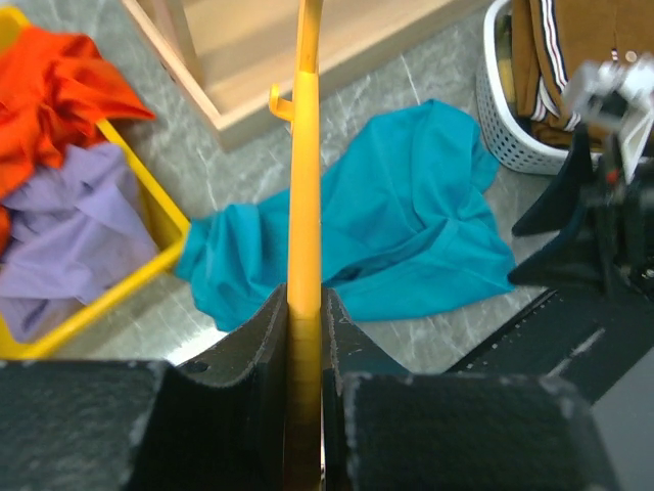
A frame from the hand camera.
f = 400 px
Prompt: Distance of the white basket @ (511, 144) from the lens, in cm? Number only.
Response: 46.8

Prompt: Range to point (19, 30), in cm? Number only.
Response: 45.5

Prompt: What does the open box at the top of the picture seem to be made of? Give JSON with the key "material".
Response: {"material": "wood"}

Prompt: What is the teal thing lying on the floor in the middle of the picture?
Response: It is a crumpled piece of cloth or clothing.

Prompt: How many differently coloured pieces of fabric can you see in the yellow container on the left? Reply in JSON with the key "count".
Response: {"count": 2}

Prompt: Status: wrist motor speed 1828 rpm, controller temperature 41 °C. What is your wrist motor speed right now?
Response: 1828 rpm

Prompt: Please tell me the depth of point (289, 329) as seen from the camera. Give it in cm. Number only.
Response: 11.7

